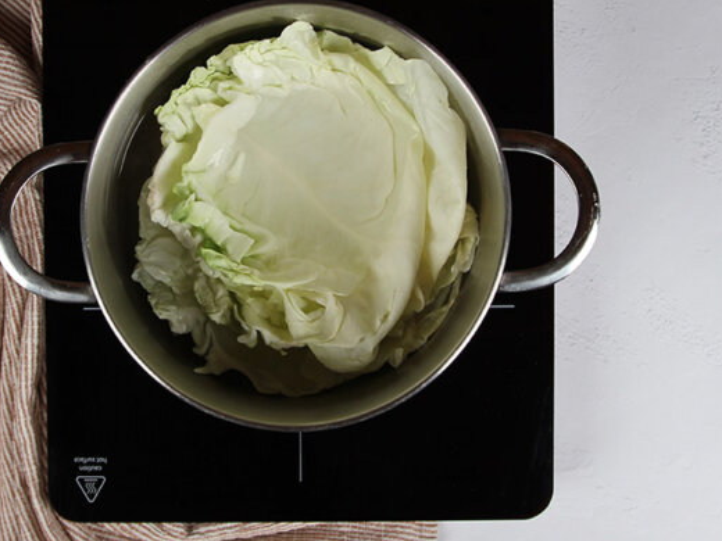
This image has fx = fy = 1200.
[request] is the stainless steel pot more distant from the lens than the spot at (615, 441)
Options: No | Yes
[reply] No
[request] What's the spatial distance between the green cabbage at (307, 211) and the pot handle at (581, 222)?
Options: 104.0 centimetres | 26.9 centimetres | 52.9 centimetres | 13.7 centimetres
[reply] 13.7 centimetres
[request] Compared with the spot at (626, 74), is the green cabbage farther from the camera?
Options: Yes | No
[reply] No
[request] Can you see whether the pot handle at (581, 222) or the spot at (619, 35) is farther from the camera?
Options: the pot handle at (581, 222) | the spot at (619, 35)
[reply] the spot at (619, 35)
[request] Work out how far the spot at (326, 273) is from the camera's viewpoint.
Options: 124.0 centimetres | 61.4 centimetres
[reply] 61.4 centimetres
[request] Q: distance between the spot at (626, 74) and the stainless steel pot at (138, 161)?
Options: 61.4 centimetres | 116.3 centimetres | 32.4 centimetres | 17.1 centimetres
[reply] 32.4 centimetres
